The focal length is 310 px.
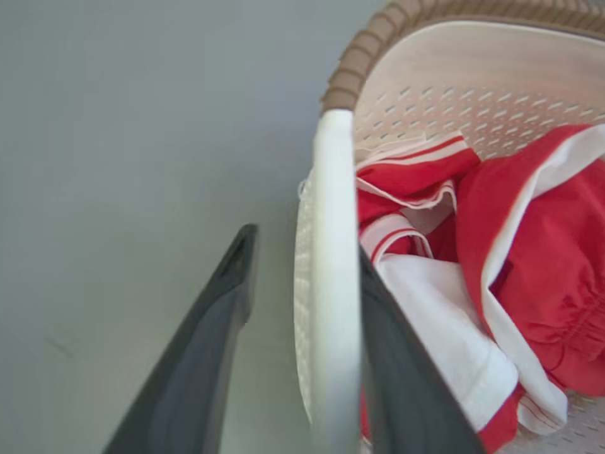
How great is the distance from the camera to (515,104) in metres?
0.175

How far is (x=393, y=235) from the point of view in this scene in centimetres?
17.8

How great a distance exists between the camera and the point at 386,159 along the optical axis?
17.9 cm

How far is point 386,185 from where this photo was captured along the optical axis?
18.2 centimetres

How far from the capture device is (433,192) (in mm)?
192
